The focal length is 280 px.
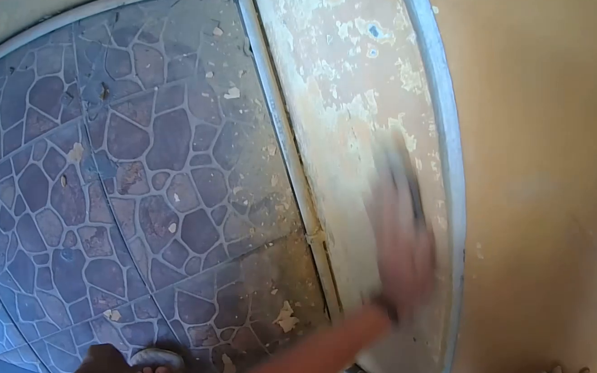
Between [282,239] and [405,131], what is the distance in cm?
29.3

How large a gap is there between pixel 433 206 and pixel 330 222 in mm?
214

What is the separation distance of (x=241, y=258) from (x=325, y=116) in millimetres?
266

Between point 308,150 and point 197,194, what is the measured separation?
186mm

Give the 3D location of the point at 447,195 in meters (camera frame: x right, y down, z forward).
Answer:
(0.151, 0.006, 0.252)

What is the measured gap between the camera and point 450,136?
9.35 inches

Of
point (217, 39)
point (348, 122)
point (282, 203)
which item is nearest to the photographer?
point (348, 122)

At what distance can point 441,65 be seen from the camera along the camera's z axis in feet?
0.72

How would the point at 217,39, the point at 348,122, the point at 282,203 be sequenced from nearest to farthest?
the point at 348,122 → the point at 217,39 → the point at 282,203

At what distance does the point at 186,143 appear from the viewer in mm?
387

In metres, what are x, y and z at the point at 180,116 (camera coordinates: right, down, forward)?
(-0.174, -0.107, 0.376)

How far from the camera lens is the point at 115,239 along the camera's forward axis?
343 millimetres

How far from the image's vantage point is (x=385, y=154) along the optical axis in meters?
0.29

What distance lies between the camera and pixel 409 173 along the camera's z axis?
0.890ft

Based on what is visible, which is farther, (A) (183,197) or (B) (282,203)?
(B) (282,203)

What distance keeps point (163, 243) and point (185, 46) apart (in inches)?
12.00

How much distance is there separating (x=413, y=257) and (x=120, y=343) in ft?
1.56

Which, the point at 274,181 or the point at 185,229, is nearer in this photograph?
the point at 185,229

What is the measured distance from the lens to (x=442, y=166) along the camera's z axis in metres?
0.25

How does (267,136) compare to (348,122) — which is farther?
(267,136)

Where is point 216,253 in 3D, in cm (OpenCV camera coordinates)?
(-13.3, 10.6, 42.5)

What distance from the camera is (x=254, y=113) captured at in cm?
43.4

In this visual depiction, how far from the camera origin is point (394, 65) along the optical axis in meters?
0.25
